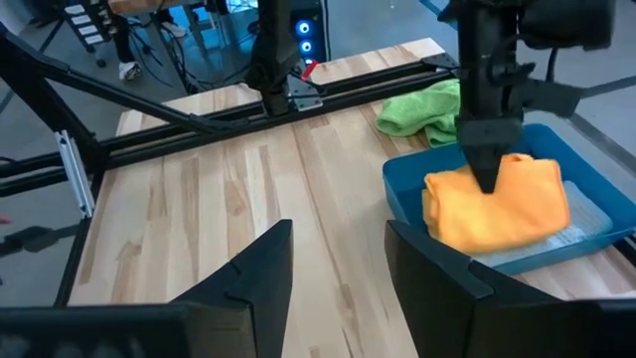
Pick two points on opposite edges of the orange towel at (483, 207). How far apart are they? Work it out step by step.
True size ≈ 15.6 cm
Edge pixels: (425, 222), (562, 188)
Apparent size = √((562 − 425)² + (222 − 188)²) = 141 px
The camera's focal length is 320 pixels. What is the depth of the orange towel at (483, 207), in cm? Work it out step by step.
Distance = focal length × true size ÷ apparent size = 320 × 15.6 ÷ 141 = 35.4 cm
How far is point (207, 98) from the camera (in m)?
0.746
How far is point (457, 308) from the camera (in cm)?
6.6
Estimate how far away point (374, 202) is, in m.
0.498
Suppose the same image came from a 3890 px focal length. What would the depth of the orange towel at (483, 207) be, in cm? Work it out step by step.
Distance = focal length × true size ÷ apparent size = 3890 × 15.6 ÷ 141 = 430.4 cm
